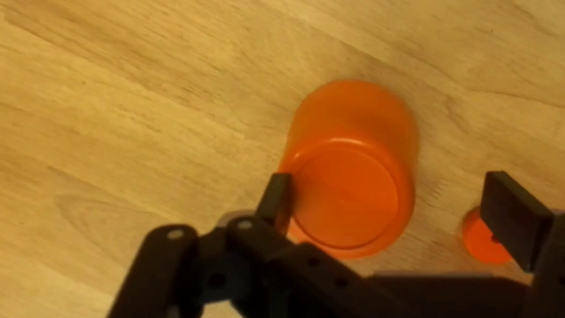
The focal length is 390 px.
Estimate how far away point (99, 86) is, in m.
0.238
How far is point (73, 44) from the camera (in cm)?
23.2
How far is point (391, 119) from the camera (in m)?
0.183
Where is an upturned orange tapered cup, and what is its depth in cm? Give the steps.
Pixel: (347, 197)
Opposite edges: (279, 164), (413, 174)
Size in pixels = sqrt((413 - 279)^2 + (174 - 164)^2) = 134 px
Physical size ≈ 5.5 cm
Distance from the camera = focal length * physical size / size in pixels = 390 * 5.5 / 134 = 16.0 cm
